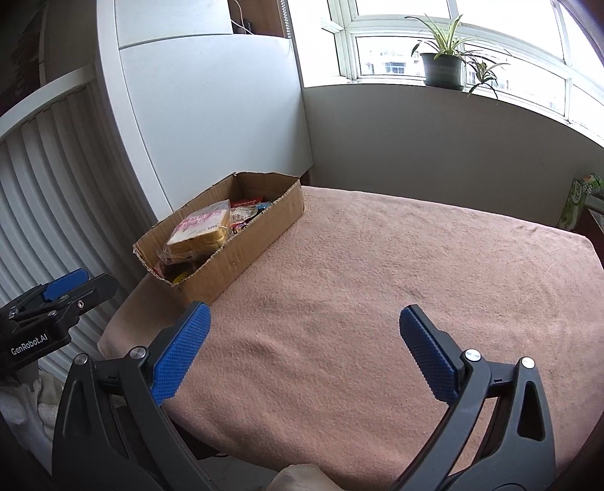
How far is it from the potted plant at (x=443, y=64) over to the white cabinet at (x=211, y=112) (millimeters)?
696 mm
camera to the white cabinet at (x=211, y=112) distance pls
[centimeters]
42.7 cm
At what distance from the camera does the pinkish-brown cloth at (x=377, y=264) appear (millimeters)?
288 mm
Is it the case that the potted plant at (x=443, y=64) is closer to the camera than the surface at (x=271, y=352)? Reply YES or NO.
NO
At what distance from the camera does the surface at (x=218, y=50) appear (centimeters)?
37.5 cm
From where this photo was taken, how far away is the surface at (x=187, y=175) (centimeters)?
41.2 cm
